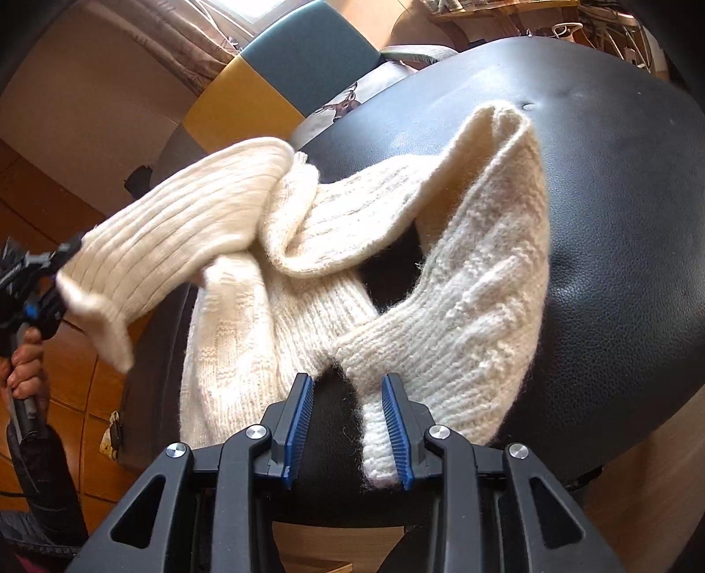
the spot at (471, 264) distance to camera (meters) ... 0.103
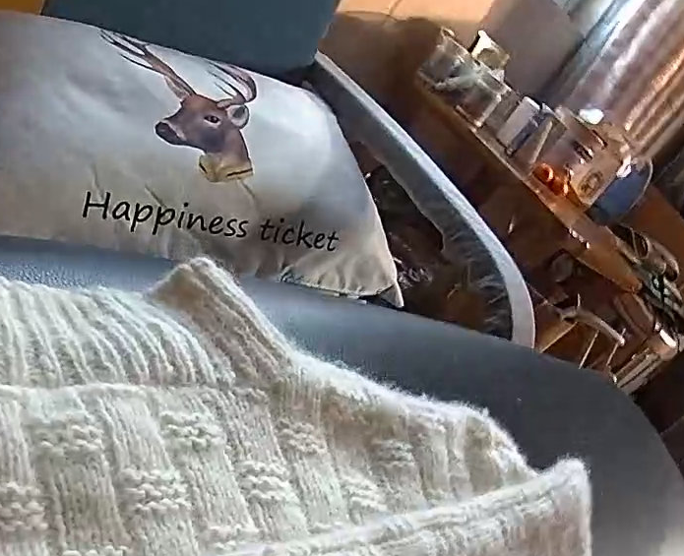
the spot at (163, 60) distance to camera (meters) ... 0.578
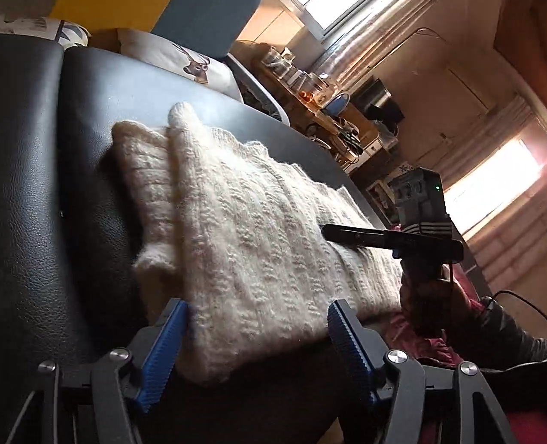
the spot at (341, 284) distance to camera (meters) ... 0.238
